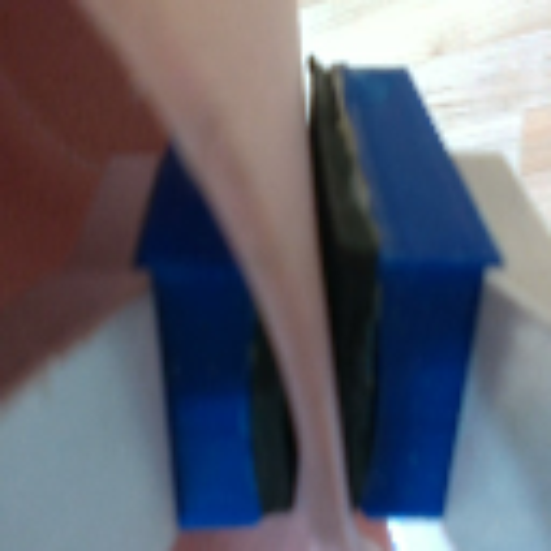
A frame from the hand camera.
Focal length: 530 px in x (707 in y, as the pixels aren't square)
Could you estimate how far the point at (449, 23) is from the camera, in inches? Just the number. 12.2
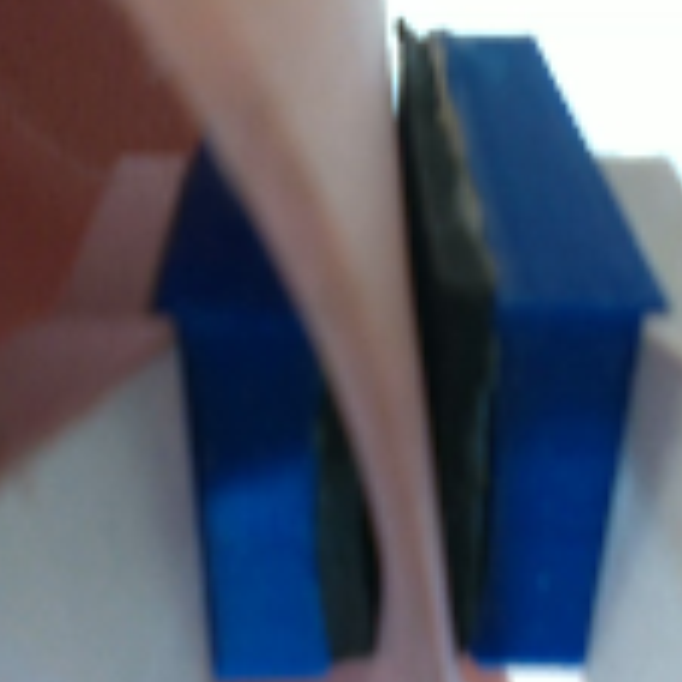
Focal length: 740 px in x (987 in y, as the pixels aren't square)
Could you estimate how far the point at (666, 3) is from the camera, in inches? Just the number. 7.0
